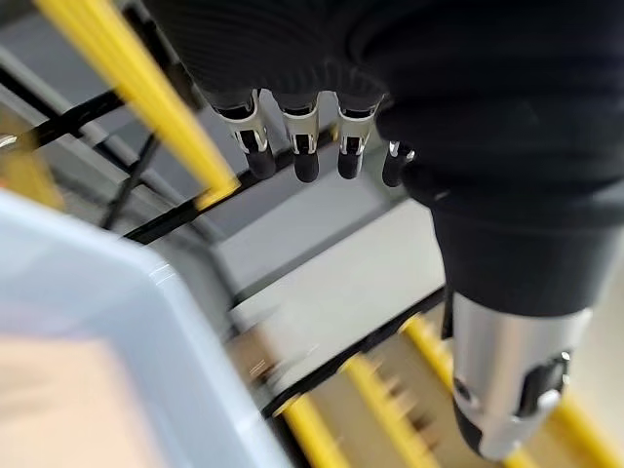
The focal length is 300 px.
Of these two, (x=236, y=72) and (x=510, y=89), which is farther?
(x=236, y=72)

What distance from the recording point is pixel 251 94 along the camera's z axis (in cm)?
11.3

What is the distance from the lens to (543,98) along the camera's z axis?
1.74 inches

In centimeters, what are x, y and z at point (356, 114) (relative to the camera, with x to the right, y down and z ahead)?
(1.8, -6.5, 14.4)

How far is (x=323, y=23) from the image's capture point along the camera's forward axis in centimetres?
5.5

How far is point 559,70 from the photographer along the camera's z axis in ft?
0.14

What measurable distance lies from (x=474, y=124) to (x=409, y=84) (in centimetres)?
1.3

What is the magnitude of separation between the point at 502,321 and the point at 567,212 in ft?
0.08

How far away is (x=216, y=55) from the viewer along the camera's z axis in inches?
2.72

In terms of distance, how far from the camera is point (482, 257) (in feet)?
0.19

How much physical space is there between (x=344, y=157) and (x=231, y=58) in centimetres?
12.2

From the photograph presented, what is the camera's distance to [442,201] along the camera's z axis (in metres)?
0.06

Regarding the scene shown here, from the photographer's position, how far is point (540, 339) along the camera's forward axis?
0.06 meters

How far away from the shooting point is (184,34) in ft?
0.22

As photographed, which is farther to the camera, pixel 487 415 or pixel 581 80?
pixel 487 415

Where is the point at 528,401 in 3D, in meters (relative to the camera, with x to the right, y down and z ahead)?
(0.047, 0.034, 0.069)

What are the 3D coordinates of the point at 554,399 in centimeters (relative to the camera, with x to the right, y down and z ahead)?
(5.2, 3.3, 6.8)

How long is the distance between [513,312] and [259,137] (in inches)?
5.14

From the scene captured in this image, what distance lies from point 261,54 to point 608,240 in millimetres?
74
